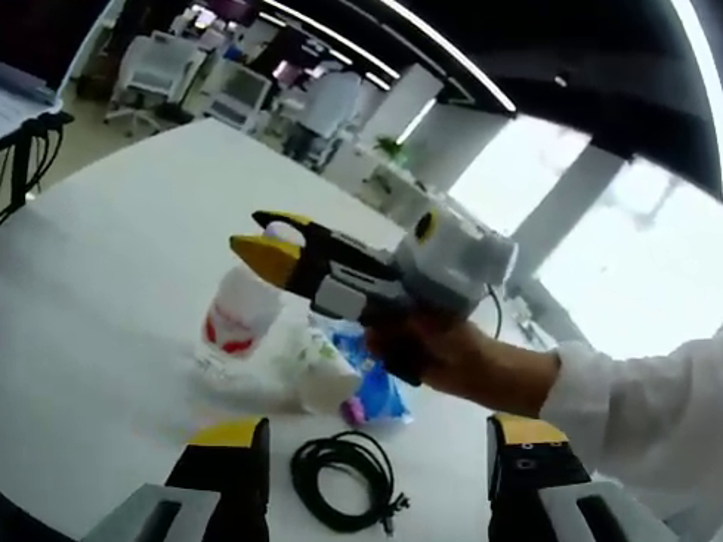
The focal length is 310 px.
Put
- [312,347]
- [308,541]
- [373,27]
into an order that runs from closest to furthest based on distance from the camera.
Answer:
[308,541] → [312,347] → [373,27]

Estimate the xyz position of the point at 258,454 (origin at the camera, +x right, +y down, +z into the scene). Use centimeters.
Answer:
(-3.2, 5.5, 7.9)

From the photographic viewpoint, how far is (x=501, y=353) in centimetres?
23.2

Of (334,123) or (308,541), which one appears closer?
(308,541)

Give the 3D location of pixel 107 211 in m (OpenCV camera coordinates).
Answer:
(-0.361, -0.090, 0.331)

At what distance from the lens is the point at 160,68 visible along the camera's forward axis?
180.6 cm

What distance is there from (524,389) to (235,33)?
161.48 inches

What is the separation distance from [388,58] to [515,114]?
2.677m

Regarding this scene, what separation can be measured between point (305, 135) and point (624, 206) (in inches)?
121.07

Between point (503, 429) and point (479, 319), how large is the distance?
986 millimetres

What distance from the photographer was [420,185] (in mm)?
3682

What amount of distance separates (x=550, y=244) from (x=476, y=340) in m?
3.120

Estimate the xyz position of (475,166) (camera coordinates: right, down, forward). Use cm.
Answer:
(171.5, -161.1, 436.8)

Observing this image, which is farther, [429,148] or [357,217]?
[429,148]

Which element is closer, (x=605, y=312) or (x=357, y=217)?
(x=357, y=217)

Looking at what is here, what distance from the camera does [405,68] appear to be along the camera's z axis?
5.010m

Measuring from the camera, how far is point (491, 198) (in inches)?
149.57

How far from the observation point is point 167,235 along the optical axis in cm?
39.0

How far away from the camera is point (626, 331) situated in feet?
5.772

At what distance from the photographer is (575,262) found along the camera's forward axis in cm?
242.6

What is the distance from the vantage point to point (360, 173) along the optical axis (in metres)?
3.216

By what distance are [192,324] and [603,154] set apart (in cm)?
375.2

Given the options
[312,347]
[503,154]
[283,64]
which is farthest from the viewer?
[503,154]
